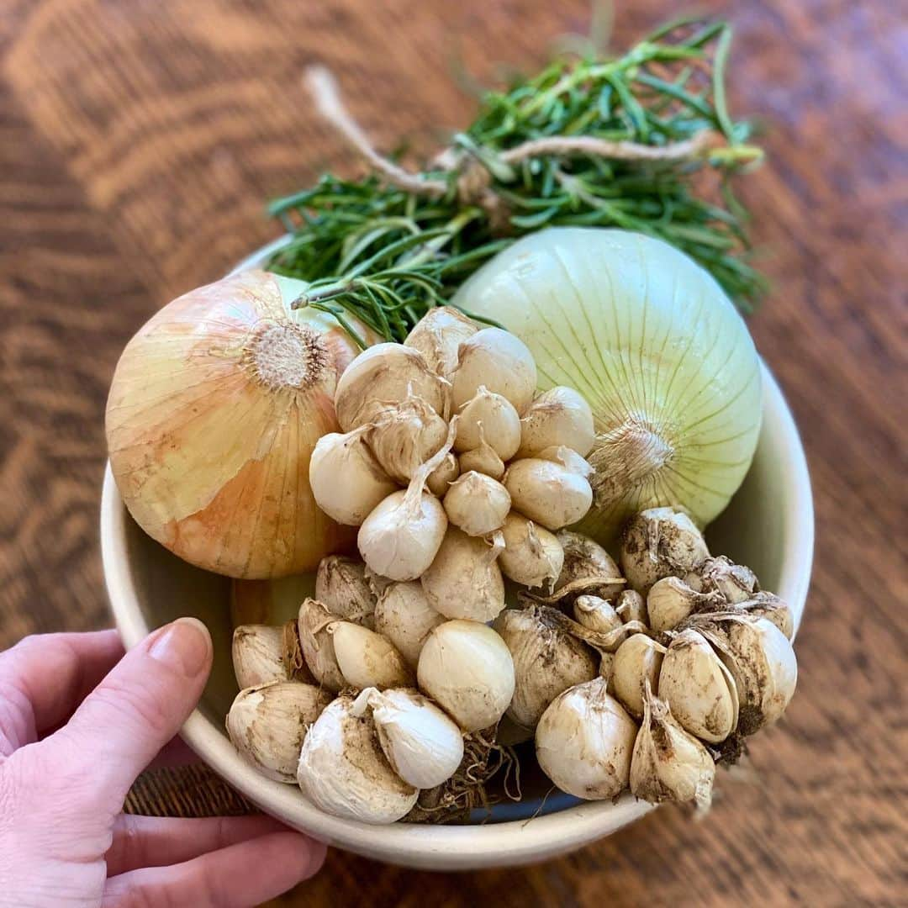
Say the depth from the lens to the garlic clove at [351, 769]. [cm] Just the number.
34.7
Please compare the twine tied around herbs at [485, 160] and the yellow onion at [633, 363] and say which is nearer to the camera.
yellow onion
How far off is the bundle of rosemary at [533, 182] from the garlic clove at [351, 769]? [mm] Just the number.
231
